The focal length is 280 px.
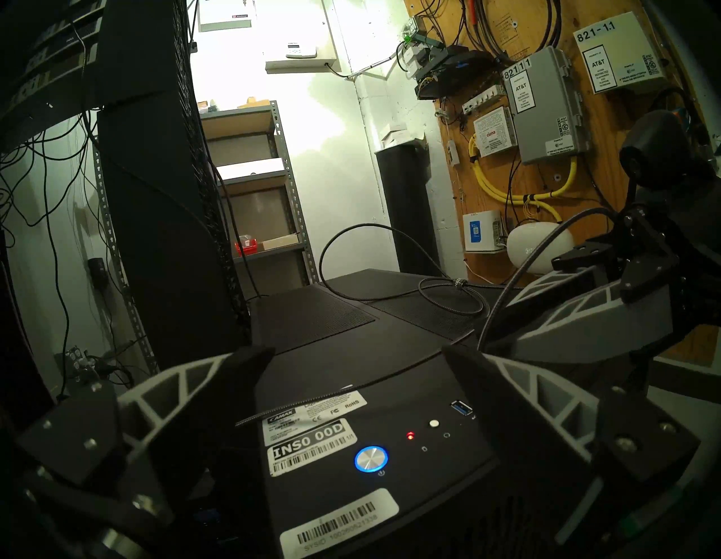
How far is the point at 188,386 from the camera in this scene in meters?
0.074

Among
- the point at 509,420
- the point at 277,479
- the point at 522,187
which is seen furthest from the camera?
the point at 522,187

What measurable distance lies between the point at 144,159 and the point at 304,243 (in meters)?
1.069

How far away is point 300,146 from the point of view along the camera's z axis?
1.677 metres

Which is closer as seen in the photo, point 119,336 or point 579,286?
point 579,286

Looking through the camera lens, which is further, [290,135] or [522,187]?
[290,135]

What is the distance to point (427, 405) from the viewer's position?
166 millimetres

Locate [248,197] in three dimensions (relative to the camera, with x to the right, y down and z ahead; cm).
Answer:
(-65.4, -47.5, 158.5)

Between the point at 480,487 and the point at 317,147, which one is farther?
the point at 317,147

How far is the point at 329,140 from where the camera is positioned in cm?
174.7

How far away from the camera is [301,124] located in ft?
5.478

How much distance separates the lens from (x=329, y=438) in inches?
6.08

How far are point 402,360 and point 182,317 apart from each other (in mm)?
353

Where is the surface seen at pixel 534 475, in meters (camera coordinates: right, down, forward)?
(0.045, 0.051, 0.059)

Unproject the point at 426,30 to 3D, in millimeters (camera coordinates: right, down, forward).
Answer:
(370, -1339, 1279)

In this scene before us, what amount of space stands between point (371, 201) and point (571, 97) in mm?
1303

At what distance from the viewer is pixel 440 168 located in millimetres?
1607

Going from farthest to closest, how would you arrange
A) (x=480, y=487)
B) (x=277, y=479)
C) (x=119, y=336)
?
(x=119, y=336), (x=277, y=479), (x=480, y=487)

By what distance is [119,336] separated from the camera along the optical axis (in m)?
1.354

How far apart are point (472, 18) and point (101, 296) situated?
2.334m

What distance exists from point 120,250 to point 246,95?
1.619 metres

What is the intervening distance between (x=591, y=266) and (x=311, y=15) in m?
2.332

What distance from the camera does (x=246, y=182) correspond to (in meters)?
1.361
